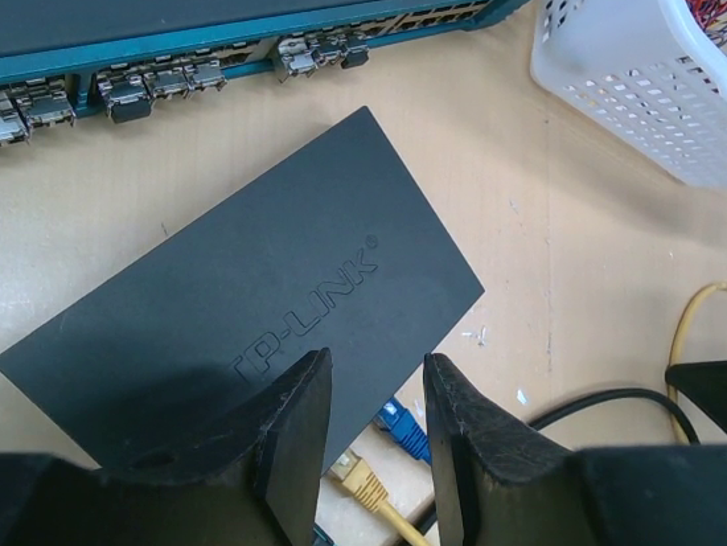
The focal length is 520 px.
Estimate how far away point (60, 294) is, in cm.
16.8
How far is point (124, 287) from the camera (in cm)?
15.6
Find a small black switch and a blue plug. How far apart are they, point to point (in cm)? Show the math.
Small black switch: at (249, 286), depth ≈ 17.9 cm
Blue plug: at (401, 430), depth ≈ 22.3 cm
Offset across the image ≈ 8.0 cm
Depth offset = 22.3 - 17.9 = 4.4 cm
Distance = sqrt(offset across the image^2 + depth offset^2) = sqrt(8.0^2 + 4.4^2) = 9.1 cm
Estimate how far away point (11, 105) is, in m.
0.149
